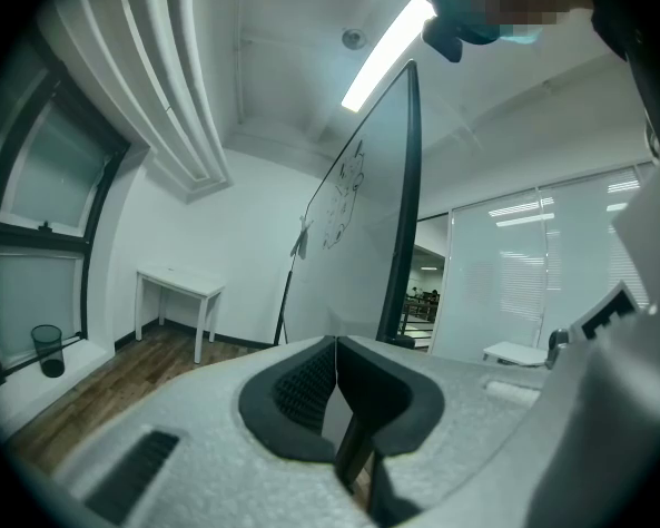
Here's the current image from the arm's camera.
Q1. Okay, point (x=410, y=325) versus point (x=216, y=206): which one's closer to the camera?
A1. point (x=216, y=206)

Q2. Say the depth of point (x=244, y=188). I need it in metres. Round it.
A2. 2.1

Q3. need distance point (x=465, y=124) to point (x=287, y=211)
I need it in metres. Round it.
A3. 2.8

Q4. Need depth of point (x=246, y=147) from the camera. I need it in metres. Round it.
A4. 2.1

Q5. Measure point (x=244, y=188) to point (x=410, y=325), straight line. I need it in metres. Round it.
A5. 4.2

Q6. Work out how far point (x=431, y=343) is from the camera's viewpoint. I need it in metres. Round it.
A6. 1.9

